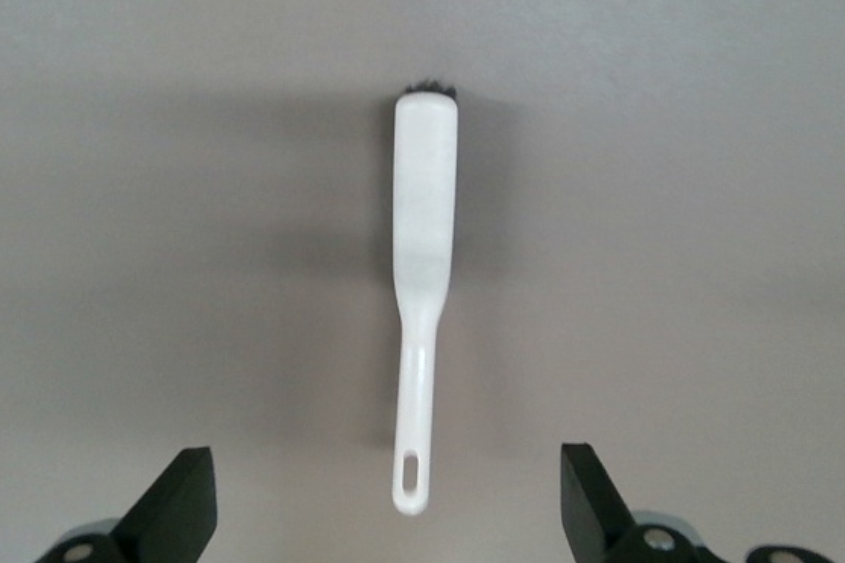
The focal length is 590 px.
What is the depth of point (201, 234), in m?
0.445
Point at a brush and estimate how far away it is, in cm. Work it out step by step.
Position in the image: (427, 223)
Edges: (419, 513), (426, 92)
Span in pixels = √((426 - 419)² + (513 - 92)²) = 421 px
Physical span ≈ 27.8 cm
Distance = focal length · physical span / span in pixels = 590 · 27.8 / 421 = 39.0 cm
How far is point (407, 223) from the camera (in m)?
0.385
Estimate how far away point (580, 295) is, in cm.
43.5
